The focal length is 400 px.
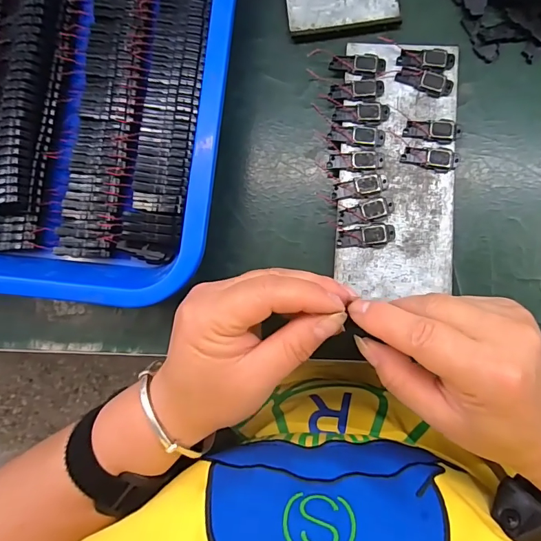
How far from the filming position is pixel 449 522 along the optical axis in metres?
0.202

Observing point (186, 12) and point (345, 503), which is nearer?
point (345, 503)

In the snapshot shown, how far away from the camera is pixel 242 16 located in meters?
0.303

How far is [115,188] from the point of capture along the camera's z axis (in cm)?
29.4

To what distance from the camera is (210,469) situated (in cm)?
24.2

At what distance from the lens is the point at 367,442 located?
0.868 feet

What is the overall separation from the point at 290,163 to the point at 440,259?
0.414ft

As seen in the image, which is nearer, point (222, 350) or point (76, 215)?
point (222, 350)

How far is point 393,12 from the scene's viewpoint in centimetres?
27.3

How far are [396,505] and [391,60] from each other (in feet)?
0.924

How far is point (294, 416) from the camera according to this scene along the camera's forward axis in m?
0.308

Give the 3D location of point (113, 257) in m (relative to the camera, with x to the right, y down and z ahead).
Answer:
(-0.106, -0.010, 0.298)

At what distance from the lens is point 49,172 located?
0.307 meters

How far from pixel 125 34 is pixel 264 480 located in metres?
0.308

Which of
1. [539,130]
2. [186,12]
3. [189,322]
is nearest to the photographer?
[189,322]

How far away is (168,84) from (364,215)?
16.6cm

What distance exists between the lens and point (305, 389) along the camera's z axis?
1.122 ft

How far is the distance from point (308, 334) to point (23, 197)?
0.701 feet

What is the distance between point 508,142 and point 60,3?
1.093 feet

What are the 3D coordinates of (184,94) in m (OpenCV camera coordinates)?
(-0.058, -0.124, 0.287)

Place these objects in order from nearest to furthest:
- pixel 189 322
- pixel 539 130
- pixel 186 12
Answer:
1. pixel 189 322
2. pixel 539 130
3. pixel 186 12

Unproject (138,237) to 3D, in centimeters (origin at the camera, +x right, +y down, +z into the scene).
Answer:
(-8.6, -2.3, 28.7)

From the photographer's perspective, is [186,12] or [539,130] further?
[186,12]
